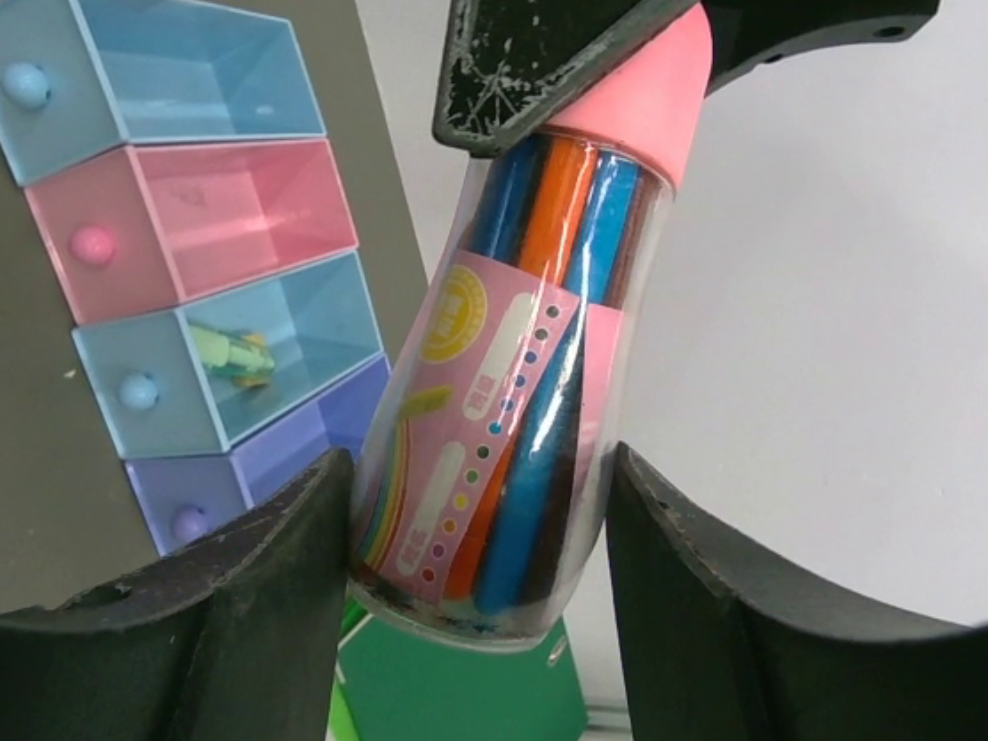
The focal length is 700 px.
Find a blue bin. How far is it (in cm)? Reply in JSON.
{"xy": [86, 66], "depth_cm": 29.9}
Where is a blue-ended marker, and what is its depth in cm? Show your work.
Location: (557, 400)
Edge pixels: (493, 614), (625, 159)
Size in the image = sqrt((625 - 493)^2 + (614 - 159)^2) = 474 px
Physical size: about 8.4 cm
Distance from the camera = focal length * physical size / size in the image = 700 * 8.4 / 474 = 12.4 cm
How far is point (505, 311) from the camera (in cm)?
12.2
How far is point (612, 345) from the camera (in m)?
0.128
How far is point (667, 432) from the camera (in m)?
0.676
